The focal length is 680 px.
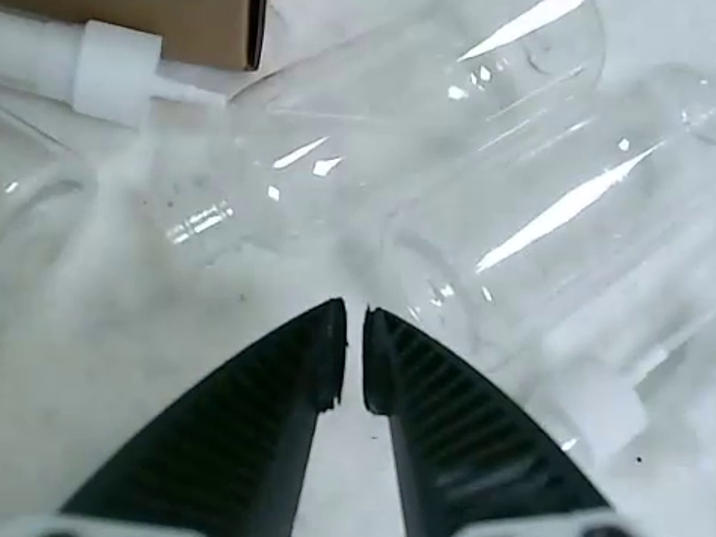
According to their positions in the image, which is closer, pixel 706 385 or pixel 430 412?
pixel 430 412

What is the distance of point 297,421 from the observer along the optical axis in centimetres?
11.0

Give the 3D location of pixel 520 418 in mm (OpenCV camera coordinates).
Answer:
(25, 23, 104)

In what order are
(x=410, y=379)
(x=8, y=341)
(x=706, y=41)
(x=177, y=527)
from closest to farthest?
1. (x=177, y=527)
2. (x=410, y=379)
3. (x=8, y=341)
4. (x=706, y=41)

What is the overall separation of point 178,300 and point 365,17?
104mm

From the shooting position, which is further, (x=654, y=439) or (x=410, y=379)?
(x=654, y=439)

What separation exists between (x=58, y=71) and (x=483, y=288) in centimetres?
12.5

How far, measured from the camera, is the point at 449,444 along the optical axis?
9.9cm

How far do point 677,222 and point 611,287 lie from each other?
3.5 centimetres

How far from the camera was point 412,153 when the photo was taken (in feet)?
0.647

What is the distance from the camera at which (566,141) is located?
0.691 feet

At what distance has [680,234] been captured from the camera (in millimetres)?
208

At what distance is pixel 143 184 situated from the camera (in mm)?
176

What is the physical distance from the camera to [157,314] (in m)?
0.167

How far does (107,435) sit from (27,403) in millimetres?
19

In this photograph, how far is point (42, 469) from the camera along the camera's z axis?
0.504ft

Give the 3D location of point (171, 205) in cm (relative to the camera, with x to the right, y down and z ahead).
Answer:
(-4.8, -1.6, 17.6)

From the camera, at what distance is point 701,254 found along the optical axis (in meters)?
0.207

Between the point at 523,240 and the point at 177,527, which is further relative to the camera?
the point at 523,240

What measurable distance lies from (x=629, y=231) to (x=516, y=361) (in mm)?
58

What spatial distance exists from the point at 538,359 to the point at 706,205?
3.23 inches

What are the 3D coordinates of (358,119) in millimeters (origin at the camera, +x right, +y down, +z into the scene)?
(0, -43, 197)

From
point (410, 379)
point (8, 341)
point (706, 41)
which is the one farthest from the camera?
point (706, 41)
